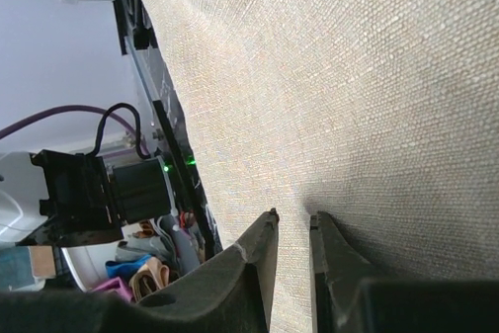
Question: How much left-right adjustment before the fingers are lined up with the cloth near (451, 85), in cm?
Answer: 3.3 right

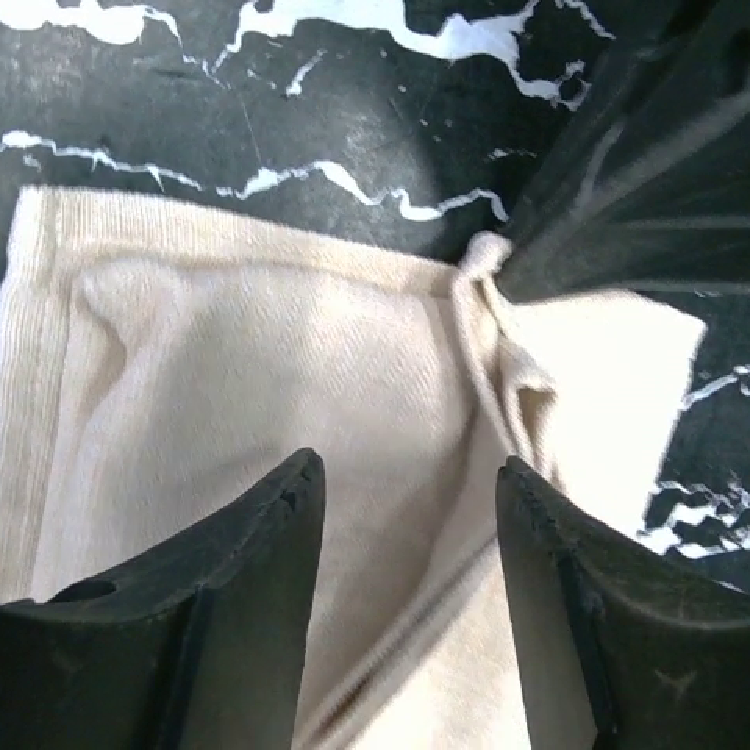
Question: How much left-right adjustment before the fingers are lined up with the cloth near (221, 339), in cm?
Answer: 3.8 left

